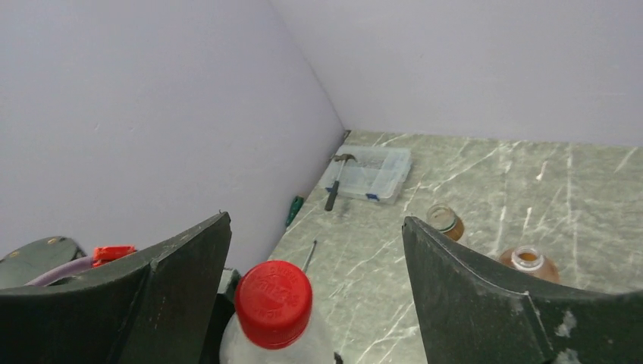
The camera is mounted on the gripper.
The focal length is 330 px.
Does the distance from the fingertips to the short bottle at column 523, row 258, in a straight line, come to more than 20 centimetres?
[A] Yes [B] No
A
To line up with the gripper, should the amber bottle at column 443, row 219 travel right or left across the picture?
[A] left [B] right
A
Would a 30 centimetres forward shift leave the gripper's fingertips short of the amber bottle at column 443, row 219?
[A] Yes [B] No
B
